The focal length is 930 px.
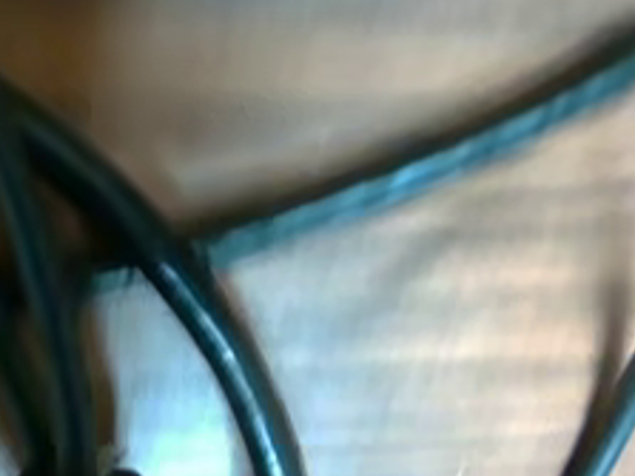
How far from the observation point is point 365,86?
0.292 ft

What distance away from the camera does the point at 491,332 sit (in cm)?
10.6

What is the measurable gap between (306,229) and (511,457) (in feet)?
0.130

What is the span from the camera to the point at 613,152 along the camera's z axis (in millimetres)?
100

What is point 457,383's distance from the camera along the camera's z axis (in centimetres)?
10.7

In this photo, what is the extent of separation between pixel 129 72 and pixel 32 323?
2.7 centimetres

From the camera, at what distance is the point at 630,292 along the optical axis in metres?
0.109

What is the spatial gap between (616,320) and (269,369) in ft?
0.125

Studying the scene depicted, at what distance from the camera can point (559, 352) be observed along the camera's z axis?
0.109 meters

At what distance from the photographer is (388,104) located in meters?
0.090

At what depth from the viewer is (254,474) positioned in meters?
0.105

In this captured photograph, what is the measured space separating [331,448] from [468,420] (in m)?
0.016

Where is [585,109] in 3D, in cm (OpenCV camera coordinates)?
(2.5, -1.3, 9.7)

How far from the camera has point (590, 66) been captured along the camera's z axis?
95mm

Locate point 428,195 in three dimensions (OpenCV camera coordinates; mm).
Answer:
(10, -4, 96)

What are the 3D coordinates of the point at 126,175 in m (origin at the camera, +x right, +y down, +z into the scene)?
(-0.018, -0.006, 0.085)

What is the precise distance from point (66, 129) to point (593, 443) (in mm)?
71

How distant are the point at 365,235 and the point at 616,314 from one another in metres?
0.031
